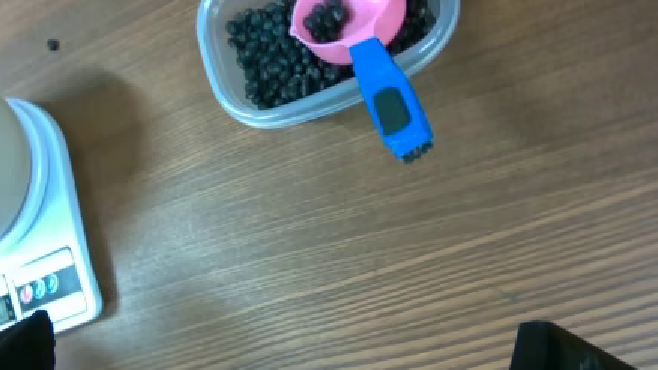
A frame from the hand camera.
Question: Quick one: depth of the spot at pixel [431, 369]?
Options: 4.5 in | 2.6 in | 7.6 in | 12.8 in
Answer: 12.8 in

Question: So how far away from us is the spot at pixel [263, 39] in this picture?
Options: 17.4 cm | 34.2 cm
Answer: 34.2 cm

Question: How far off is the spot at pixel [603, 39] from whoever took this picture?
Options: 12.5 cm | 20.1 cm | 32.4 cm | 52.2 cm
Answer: 32.4 cm

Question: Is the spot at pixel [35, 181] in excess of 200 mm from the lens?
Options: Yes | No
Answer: Yes

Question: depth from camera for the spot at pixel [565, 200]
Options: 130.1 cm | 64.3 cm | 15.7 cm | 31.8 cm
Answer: 31.8 cm

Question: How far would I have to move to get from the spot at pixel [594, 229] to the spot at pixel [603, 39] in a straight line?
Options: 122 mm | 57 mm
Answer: 122 mm

